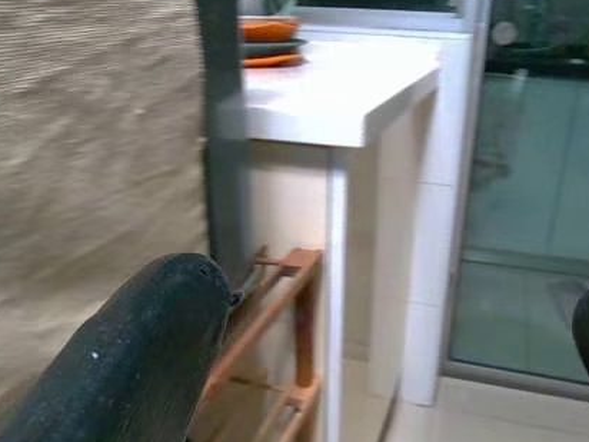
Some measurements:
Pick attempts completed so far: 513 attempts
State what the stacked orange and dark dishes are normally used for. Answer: holding or serving food
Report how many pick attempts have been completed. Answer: 513 attempts
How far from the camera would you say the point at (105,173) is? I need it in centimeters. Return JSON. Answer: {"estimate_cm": 32.4}
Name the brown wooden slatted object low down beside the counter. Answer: a wooden rack
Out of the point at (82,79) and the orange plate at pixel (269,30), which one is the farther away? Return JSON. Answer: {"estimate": "orange plate at pixel (269,30)"}
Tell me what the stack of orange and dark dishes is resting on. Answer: the white countertop
